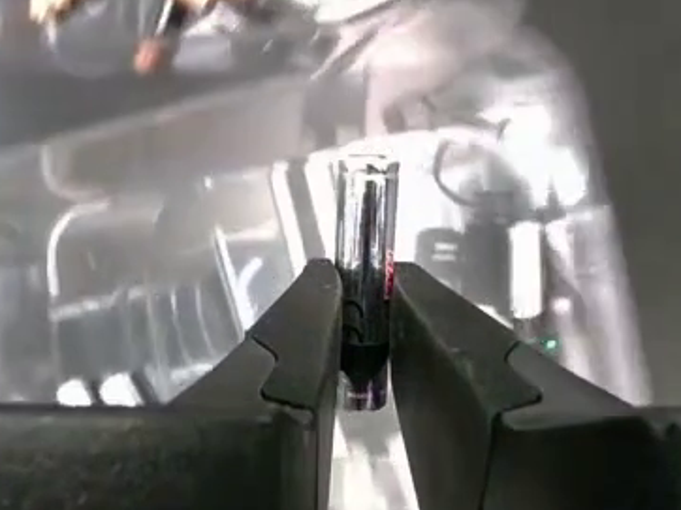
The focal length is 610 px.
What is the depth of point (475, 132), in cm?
23.7
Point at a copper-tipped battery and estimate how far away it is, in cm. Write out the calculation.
Pixel: (367, 172)
Edges: (361, 409), (368, 155)
Size in pixels = sqrt((368 - 361)^2 + (409 - 155)^2) = 254 px
Actual size ≈ 4.2 cm
Depth = focal length * actual size / size in pixels = 610 * 4.2 / 254 = 10.1 cm
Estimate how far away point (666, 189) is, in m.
0.22
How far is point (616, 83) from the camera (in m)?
0.22
